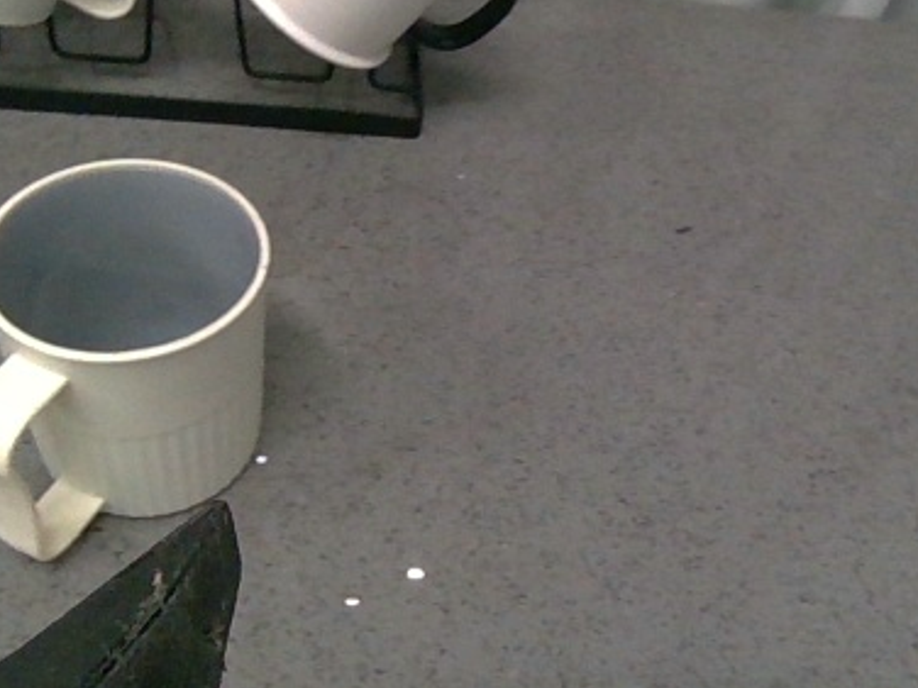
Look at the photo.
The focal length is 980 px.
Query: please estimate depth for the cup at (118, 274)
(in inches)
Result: 13
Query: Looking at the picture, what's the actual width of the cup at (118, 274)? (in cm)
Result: 8
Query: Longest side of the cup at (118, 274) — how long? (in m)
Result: 0.12
